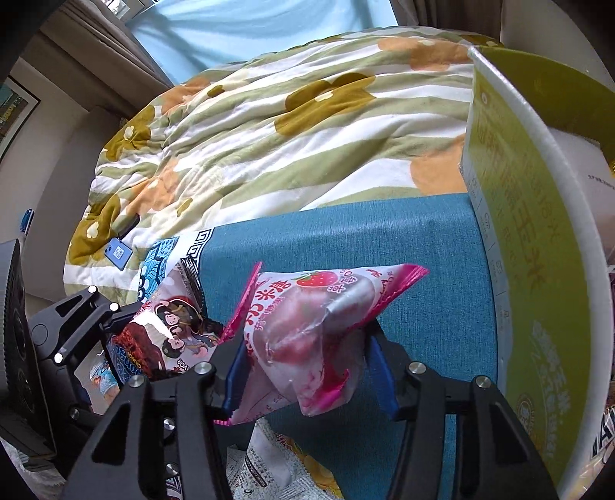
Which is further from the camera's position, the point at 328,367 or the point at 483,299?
the point at 483,299

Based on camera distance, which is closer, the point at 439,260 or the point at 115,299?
the point at 439,260

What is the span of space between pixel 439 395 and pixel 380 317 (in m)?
0.091

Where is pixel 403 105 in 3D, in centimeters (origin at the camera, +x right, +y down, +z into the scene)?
(18.6, -30.4, 35.6)

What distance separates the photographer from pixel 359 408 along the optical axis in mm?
136

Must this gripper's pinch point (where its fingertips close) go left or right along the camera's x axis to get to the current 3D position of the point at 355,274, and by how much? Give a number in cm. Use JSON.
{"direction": "right", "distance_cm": 2.0}

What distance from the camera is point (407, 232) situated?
155 millimetres

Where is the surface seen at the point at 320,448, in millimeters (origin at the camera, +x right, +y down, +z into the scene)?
(10, 136, 134)

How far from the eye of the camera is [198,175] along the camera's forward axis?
0.552 metres

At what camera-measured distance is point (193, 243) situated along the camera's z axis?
0.242m

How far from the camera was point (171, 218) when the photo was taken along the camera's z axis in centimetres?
55.3

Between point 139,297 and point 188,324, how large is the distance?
0.650 feet

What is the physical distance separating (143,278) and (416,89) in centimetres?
60.7

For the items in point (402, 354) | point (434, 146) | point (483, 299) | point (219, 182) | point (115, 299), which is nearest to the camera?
point (402, 354)

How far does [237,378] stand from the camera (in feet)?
0.256

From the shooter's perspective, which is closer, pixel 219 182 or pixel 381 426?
pixel 381 426

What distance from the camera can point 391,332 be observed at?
0.144 meters

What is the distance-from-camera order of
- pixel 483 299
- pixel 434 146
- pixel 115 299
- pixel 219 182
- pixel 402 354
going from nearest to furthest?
pixel 402 354 < pixel 483 299 < pixel 434 146 < pixel 219 182 < pixel 115 299

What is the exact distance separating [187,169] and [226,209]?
27.0 centimetres

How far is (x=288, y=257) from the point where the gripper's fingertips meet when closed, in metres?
0.071

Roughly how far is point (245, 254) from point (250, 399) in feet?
0.437

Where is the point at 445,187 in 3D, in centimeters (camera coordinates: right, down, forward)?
(20.6, -11.2, 29.8)

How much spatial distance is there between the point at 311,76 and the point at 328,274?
644 millimetres

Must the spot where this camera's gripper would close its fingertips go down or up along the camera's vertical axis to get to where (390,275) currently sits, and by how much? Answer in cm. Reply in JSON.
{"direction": "up", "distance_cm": 3.1}

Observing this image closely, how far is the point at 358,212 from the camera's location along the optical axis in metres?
0.176

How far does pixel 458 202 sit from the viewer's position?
0.146m

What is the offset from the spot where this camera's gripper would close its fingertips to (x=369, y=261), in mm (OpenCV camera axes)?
(42, -37, 32)
